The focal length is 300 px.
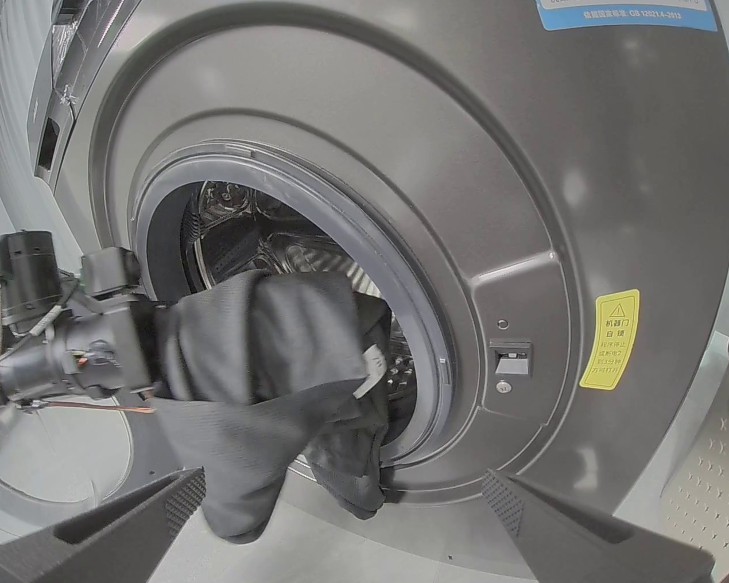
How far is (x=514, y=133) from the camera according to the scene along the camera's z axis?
0.095 meters

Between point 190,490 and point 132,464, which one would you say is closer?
point 190,490

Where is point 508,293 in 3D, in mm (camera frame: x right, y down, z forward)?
(66, 0, 132)

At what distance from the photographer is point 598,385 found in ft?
0.404

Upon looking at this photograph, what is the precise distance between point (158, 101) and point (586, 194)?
23.4 cm

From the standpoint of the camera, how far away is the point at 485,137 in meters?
0.102

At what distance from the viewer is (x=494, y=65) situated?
8.5 cm

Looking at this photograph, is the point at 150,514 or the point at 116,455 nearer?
the point at 150,514

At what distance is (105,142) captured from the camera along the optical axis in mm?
185

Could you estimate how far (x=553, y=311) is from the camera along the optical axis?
12.3 centimetres

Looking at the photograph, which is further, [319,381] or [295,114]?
[319,381]

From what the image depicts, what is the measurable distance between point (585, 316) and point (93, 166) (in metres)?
0.377

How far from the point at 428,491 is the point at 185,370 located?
0.257 m

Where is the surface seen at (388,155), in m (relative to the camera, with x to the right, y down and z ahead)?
(0.011, -0.059, 0.124)

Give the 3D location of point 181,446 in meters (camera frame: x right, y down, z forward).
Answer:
(-0.090, 0.076, 0.120)

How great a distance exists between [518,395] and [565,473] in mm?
83

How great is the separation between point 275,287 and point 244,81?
11.6 cm

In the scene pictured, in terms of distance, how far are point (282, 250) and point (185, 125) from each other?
435 mm

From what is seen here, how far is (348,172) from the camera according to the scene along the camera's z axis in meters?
0.136

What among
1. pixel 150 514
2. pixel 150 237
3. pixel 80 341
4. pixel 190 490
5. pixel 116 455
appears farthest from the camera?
pixel 116 455

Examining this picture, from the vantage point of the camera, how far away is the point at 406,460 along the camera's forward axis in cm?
23.8

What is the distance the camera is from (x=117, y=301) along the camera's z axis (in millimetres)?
139

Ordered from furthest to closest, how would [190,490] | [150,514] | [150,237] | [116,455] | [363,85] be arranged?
[116,455], [150,237], [363,85], [190,490], [150,514]
